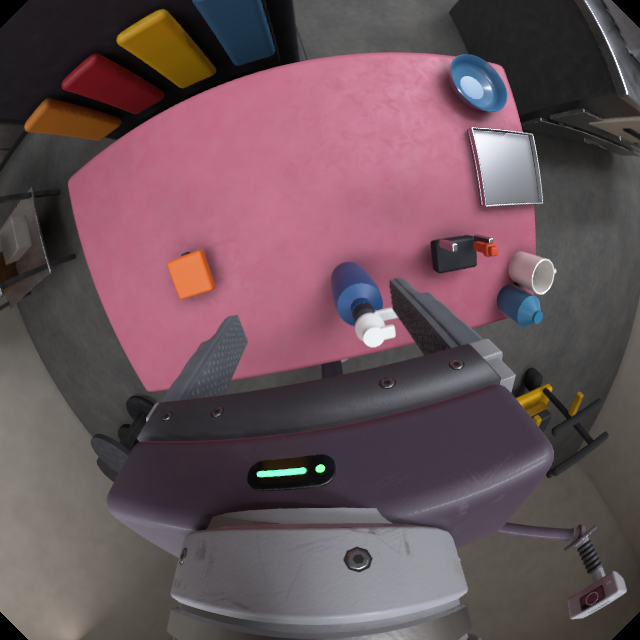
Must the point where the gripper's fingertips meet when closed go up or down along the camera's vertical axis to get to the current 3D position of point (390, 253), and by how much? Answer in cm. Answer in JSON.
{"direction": "up", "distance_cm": 13.3}

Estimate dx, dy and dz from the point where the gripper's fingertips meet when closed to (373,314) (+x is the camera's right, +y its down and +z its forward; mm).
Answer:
(70, -1, 132)

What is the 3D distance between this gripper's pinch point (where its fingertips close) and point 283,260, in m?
0.362

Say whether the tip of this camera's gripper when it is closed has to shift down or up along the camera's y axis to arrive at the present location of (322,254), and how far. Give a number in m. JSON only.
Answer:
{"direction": "up", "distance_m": 0.127}

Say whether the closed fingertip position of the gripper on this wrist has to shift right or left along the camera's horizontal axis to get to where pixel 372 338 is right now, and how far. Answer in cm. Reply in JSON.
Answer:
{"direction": "right", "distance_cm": 6.5}

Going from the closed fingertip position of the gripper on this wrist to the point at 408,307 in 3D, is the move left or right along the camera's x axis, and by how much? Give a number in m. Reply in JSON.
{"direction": "right", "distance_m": 0.053}

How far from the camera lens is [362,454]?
0.048m

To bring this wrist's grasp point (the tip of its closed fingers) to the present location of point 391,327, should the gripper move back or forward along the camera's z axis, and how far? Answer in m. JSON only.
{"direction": "forward", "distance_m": 0.114}

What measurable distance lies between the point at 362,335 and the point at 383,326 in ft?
0.090

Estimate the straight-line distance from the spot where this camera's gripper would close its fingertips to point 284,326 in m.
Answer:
0.404

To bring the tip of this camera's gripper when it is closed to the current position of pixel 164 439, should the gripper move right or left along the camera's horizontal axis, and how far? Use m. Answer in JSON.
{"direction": "left", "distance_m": 0.043}

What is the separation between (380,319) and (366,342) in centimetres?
3.5

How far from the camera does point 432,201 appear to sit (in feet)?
1.543

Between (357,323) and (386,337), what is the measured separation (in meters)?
0.040

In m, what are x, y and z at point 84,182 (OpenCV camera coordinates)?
(-0.608, -0.355, 0.409)

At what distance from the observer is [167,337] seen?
590mm

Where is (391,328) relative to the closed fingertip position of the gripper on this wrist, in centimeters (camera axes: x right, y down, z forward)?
(8.8, 1.6, 11.4)

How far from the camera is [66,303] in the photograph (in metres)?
1.322

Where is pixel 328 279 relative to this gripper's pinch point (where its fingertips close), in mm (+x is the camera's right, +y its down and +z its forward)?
(21, -79, 354)

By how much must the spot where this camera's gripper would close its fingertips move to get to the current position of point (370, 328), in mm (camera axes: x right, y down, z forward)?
(62, 15, 112)
